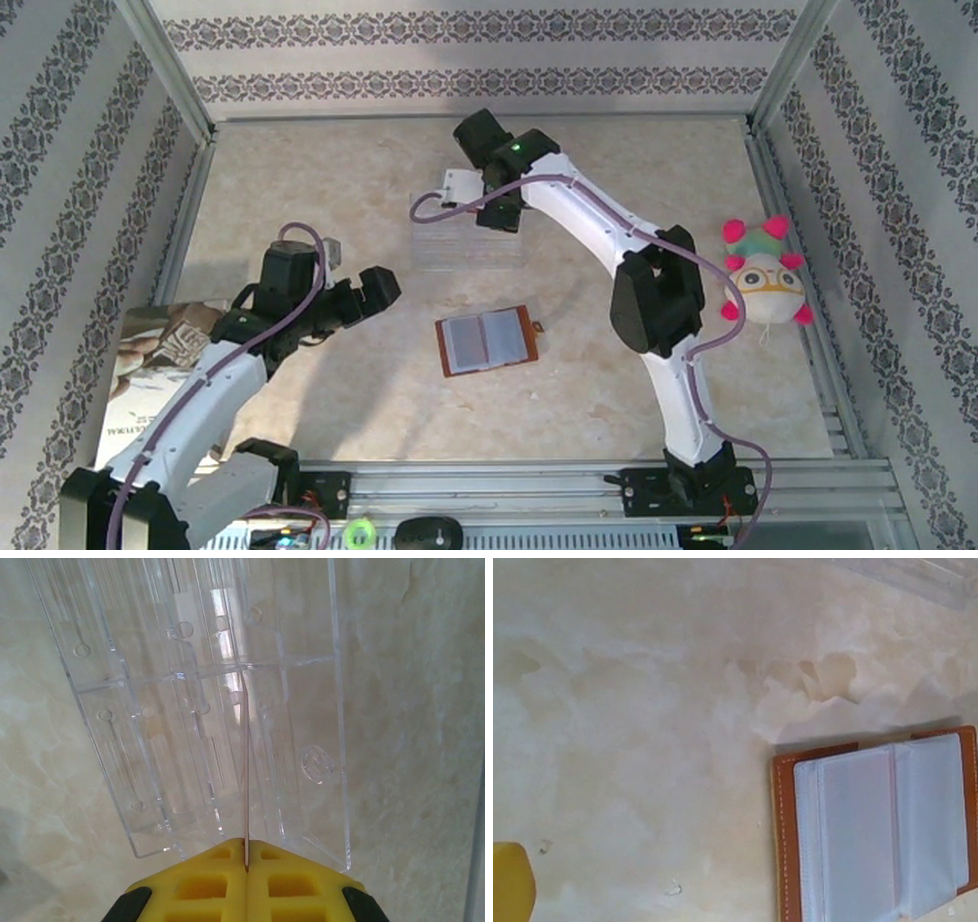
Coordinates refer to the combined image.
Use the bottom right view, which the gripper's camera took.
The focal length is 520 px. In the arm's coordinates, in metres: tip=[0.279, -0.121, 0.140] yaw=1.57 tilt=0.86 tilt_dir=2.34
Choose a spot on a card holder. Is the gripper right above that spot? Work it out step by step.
Card holder: at (880, 844)
Where the gripper would land: (570, 801)
Error right in the image ~ 0.157 m
Error up in the image ~ -0.032 m
Image right, in the arm's axes = (cos(yaw), sin(yaw)) = (cos(1.57), sin(1.57)) = (0.001, 1.000)
Image up, in the arm's axes = (-sin(yaw), cos(yaw)) = (-1.000, 0.001)
Move = error right * image right + error up * image up = 0.157 * (0.001, 1.000) + (-0.032) * (-1.000, 0.001) = (0.032, 0.157) m
Target = tip + move = (0.279, -0.121) + (0.032, 0.157) = (0.311, 0.036) m
Distance to move = sqrt(0.032**2 + 0.157**2) = 0.160 m
Lined up (within 0.02 m)? 0.160 >= 0.02, so no
